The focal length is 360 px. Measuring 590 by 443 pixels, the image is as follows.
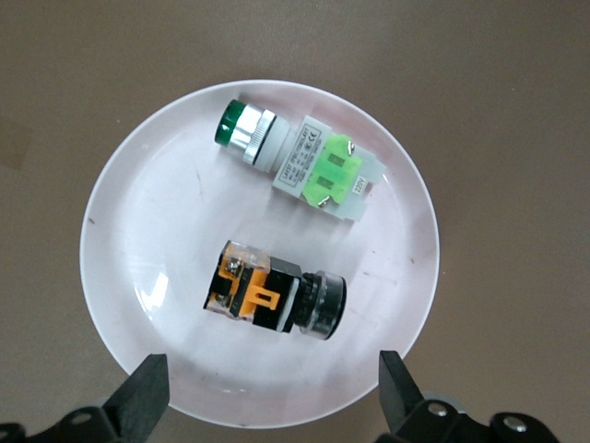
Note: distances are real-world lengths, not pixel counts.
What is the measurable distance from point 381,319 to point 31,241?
0.199 metres

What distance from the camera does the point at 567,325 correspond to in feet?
0.739

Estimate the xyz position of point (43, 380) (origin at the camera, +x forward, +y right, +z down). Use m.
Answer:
(0.200, -0.144, 0.088)

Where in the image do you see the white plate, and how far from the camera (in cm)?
(130, 232), 19.1 cm

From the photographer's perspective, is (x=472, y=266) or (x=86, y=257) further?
(x=472, y=266)

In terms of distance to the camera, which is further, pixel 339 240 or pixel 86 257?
pixel 339 240

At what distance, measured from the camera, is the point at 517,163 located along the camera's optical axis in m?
0.208

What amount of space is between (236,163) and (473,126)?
0.136 meters

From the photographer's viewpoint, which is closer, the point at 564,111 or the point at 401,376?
the point at 401,376

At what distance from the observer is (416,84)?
0.645 ft

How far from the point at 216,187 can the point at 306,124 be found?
0.061 m

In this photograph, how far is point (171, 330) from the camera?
0.202 metres

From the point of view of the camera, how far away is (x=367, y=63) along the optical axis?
19.3 cm

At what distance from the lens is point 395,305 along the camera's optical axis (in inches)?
8.23

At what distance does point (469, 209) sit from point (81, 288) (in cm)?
22.5

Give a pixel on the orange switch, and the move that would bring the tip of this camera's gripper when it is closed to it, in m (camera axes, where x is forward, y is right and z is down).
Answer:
(275,291), offset (0.007, -0.001, -0.031)

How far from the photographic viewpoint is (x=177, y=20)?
7.13 inches

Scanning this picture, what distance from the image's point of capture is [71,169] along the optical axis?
0.186 metres

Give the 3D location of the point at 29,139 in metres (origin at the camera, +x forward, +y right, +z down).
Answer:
(0.183, -0.138, -0.044)

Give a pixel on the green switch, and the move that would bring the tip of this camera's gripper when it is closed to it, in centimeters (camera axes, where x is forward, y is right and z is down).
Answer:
(300,163), offset (0.4, 1.1, -9.1)
